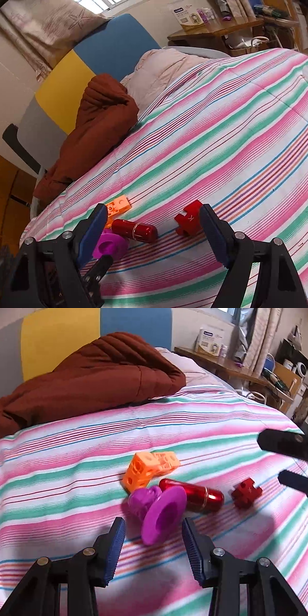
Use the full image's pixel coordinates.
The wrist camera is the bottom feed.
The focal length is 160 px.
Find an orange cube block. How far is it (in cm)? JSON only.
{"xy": [149, 466], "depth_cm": 14.8}
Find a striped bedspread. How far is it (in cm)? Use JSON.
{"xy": [53, 479], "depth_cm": 16.2}
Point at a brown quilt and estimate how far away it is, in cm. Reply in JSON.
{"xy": [84, 377], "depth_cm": 21.0}
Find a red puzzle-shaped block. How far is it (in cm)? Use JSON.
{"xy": [245, 492], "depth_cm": 17.6}
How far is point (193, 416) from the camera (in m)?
0.28
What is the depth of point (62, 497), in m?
0.15
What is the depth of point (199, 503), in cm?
15.5
